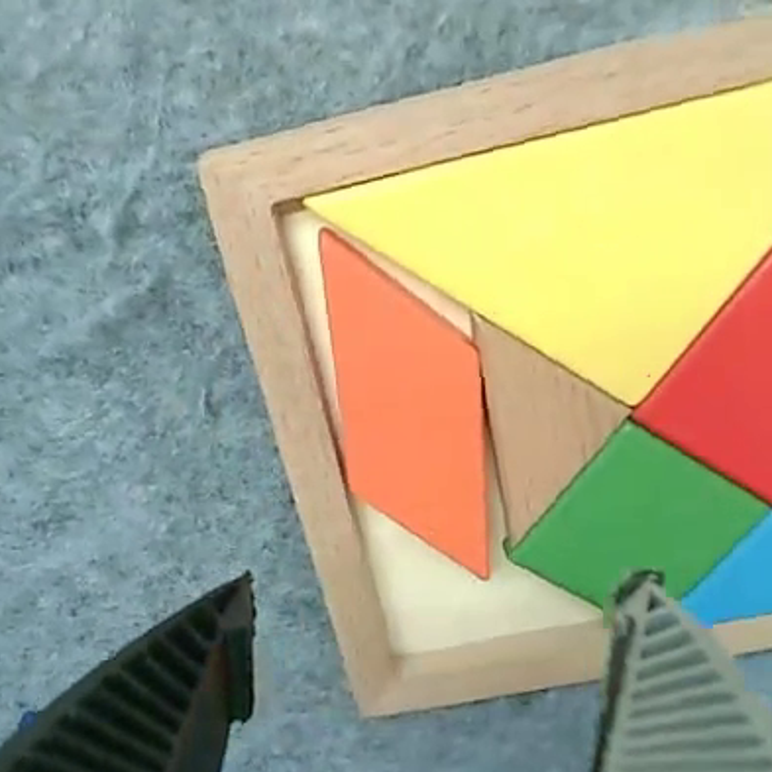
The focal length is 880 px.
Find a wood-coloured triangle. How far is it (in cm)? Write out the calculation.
Pixel: (541, 423)
Opposite edges: (492, 431), (630, 409)
Apparent span = √((630 - 492)² + (431 - 409)²) = 140 px
Physical span ≈ 2.4 cm
Distance = focal length · physical span / apparent span = 880 · 2.4 / 140 = 15.1 cm
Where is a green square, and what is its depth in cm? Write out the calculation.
Pixel: (639, 513)
Opposite edges: (582, 597), (700, 463)
Apparent span = √((700 - 582)² + (597 - 463)²) = 179 px
Physical span ≈ 3.3 cm
Distance = focal length · physical span / apparent span = 880 · 3.3 / 179 = 16.2 cm
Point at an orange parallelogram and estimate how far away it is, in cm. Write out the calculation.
Pixel: (407, 403)
Opposite edges: (338, 409), (484, 396)
Apparent span = √((484 - 338)² + (409 - 396)²) = 147 px
Physical span ≈ 2.6 cm
Distance = focal length · physical span / apparent span = 880 · 2.6 / 147 = 15.6 cm
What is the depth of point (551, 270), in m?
0.145
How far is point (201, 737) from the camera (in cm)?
10.3
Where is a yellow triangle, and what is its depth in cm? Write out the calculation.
Pixel: (619, 215)
Opposite edges: (617, 121), (676, 357)
Apparent span = √((676 - 617)² + (357 - 121)²) = 243 px
Physical span ≈ 4.0 cm
Distance = focal length · physical span / apparent span = 880 · 4.0 / 243 = 14.5 cm
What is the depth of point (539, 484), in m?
0.163
